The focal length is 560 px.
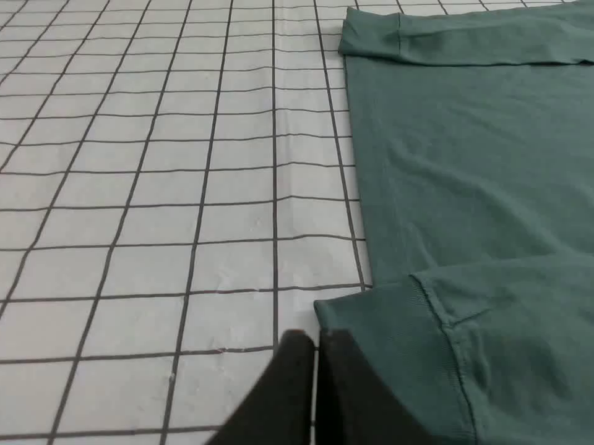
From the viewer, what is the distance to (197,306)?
29.5 centimetres

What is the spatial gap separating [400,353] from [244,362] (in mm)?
75

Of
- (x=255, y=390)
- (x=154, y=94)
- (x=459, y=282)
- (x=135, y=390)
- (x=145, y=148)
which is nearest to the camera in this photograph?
(x=255, y=390)

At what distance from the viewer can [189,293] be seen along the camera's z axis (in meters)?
0.302

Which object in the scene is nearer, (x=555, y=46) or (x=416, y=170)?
(x=416, y=170)

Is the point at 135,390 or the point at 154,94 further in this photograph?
the point at 154,94

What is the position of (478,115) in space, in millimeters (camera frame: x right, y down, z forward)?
(144, -85, 443)

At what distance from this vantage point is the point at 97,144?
0.419 metres

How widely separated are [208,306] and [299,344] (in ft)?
0.645

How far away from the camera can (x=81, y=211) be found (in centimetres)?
35.8

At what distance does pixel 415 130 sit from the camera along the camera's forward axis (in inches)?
16.78

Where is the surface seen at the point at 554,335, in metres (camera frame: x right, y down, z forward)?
(0.128, 0.057, 0.277)

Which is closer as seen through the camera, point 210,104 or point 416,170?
point 416,170

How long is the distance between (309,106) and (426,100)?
0.097 meters

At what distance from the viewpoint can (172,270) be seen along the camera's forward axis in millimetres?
317

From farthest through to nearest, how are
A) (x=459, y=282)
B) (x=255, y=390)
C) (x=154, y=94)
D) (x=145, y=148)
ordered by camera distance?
(x=154, y=94), (x=145, y=148), (x=459, y=282), (x=255, y=390)

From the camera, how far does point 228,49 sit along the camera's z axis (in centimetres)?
55.4

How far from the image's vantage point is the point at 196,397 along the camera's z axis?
254 mm

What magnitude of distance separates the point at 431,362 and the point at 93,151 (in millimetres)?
286

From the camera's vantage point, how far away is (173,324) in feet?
0.940

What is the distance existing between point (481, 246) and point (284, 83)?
247 millimetres

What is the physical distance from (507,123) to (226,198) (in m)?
0.226

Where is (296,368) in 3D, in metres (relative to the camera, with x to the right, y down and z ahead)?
(0.000, 0.025, 0.096)
